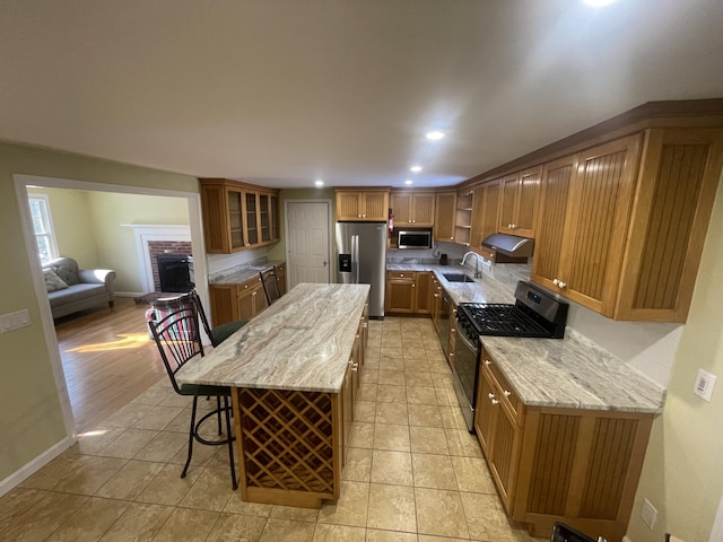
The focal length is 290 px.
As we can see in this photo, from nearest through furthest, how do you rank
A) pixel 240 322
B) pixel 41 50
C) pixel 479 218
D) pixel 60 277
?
pixel 41 50 → pixel 240 322 → pixel 479 218 → pixel 60 277

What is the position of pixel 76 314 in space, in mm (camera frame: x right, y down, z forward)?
(-4958, 756, 5121)

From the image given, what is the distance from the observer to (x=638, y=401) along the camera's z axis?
1477mm

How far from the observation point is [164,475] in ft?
6.64

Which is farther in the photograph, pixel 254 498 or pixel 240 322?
pixel 240 322

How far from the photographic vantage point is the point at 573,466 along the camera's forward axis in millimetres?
1561

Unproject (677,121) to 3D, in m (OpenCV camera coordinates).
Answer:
(1.30, -0.62, 1.22)

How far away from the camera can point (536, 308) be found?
244 cm

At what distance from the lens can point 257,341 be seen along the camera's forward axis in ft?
6.96

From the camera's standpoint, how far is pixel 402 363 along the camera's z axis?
11.6ft

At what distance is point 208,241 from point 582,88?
4.04 m

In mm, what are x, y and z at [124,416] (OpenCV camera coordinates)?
(-2104, 1290, 2619)

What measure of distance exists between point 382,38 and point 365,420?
2631mm

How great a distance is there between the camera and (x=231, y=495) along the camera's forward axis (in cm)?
189

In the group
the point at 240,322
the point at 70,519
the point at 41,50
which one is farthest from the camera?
the point at 240,322

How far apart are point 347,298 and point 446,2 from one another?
8.75ft

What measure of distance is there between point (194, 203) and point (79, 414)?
8.06 ft

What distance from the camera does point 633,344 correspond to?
1692 millimetres

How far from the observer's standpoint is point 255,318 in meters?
2.62

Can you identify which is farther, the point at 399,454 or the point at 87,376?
the point at 87,376

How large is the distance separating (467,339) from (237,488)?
1965 mm

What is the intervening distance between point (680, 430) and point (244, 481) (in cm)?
232
